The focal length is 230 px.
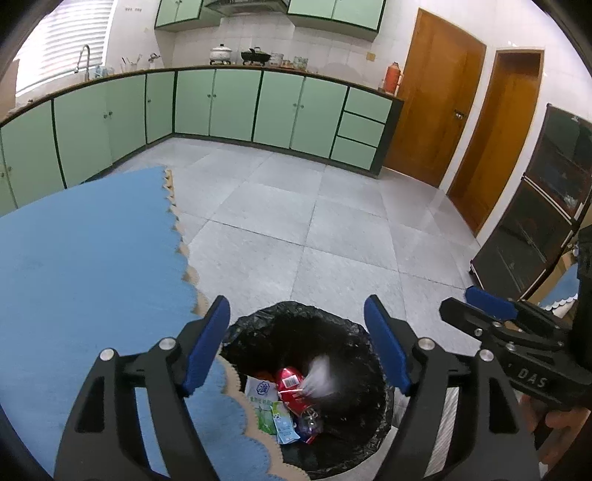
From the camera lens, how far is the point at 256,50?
1.494 meters

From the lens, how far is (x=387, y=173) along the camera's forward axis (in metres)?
2.118

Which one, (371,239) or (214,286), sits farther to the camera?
(371,239)

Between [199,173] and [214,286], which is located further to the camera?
[199,173]

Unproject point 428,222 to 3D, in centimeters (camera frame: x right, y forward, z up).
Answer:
(98.4, 151.3, 15.3)

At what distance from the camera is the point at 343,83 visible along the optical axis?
4.769ft

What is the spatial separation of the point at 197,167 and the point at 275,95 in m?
0.885

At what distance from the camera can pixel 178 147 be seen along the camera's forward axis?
67.85 inches

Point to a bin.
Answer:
(314,462)

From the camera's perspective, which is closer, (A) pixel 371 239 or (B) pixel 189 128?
(A) pixel 371 239

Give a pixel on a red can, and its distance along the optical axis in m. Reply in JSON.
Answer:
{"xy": [290, 386], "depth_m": 0.449}

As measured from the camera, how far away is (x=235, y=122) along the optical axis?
1.814 m

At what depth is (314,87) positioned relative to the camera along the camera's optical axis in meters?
1.513

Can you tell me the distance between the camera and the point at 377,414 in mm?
305

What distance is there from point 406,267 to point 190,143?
2.044 meters

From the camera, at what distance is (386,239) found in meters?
1.220

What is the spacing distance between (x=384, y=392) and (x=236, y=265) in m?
0.702

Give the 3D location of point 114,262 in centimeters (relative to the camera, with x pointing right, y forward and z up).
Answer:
(-18.8, 17.8, -2.1)

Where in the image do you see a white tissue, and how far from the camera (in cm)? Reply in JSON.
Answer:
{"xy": [318, 373], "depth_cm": 44.8}

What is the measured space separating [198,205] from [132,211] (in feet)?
3.126
